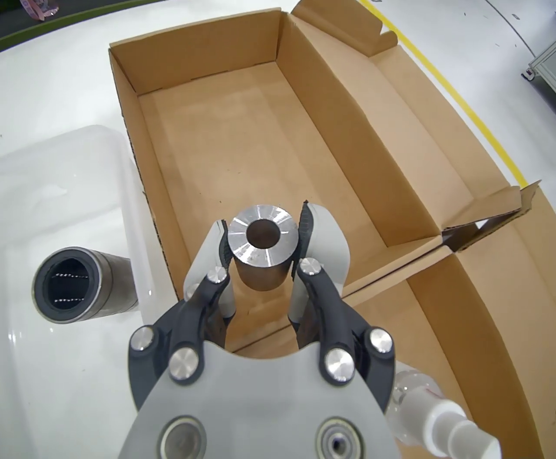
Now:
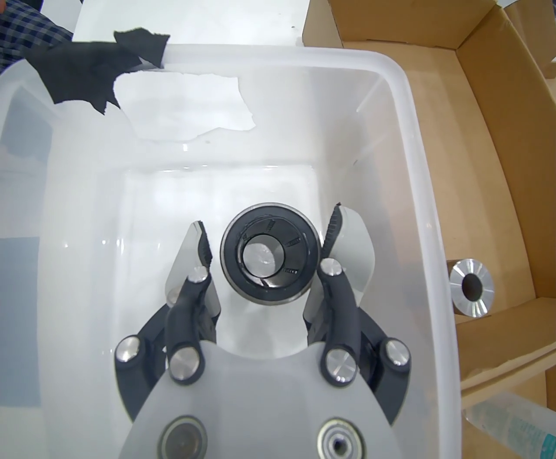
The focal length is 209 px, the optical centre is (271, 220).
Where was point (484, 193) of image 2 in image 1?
[312, 175]
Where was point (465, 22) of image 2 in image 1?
[264, 37]
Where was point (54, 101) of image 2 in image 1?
out of view
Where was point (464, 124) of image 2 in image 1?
[286, 123]
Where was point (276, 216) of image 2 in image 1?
[63, 256]
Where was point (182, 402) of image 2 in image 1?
on the gripper
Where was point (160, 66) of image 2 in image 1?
out of view
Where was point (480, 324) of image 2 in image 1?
hidden
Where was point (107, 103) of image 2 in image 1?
out of view
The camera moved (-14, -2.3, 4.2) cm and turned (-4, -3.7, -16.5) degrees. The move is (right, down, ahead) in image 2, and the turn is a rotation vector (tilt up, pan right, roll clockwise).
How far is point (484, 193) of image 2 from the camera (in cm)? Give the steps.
In image 1: (312, 175)
Lens distortion: too large to triangulate
Depth ≈ 19.6 cm
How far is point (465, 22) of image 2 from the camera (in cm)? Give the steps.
In image 1: (264, 37)
Lens distortion: too large to triangulate
Depth ≈ 19.7 cm
